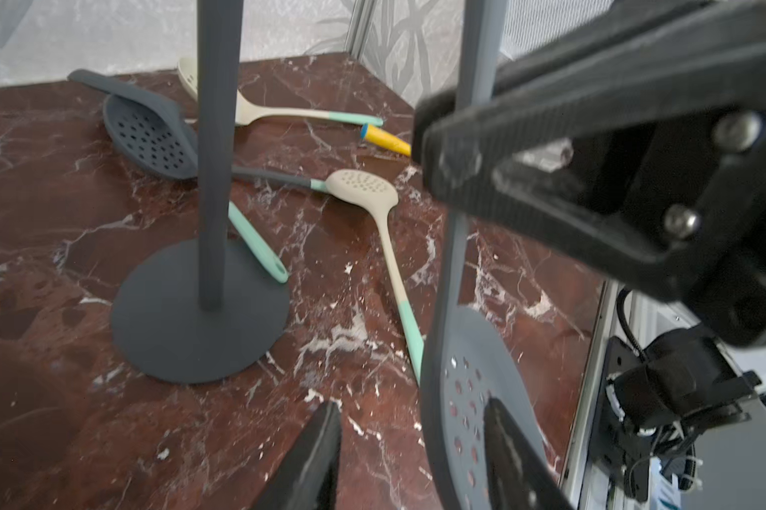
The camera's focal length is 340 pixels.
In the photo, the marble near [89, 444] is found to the left of the gripper.
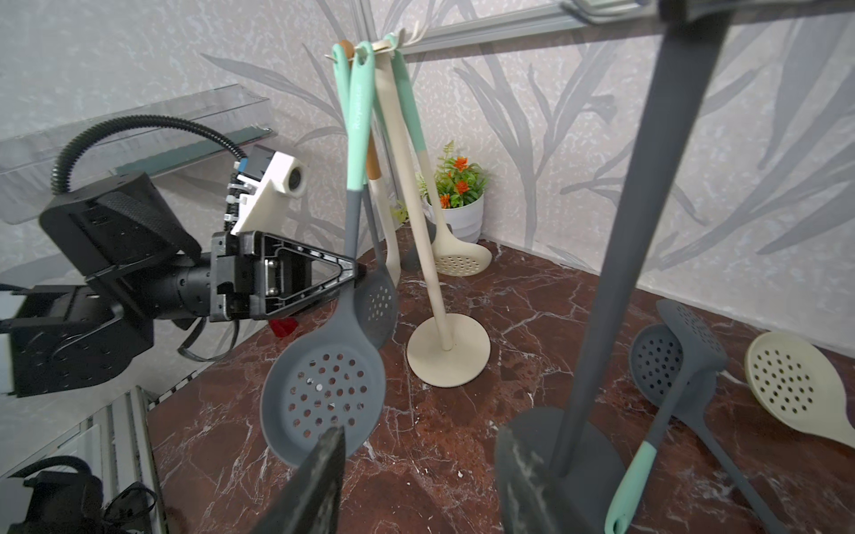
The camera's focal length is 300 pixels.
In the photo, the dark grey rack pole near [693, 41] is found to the right of the gripper.
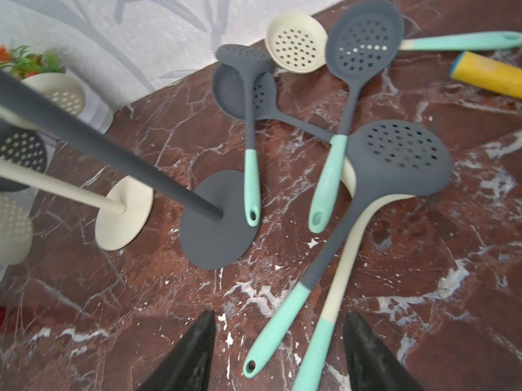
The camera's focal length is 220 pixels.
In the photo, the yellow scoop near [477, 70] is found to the right of the gripper.
